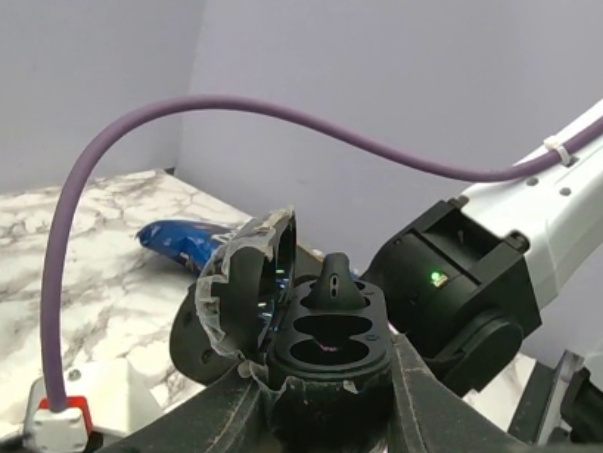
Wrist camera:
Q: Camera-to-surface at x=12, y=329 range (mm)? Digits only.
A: 569
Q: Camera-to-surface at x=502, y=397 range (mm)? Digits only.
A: 668
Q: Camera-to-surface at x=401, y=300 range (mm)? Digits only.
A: 286
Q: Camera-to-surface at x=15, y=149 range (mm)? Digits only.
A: 816
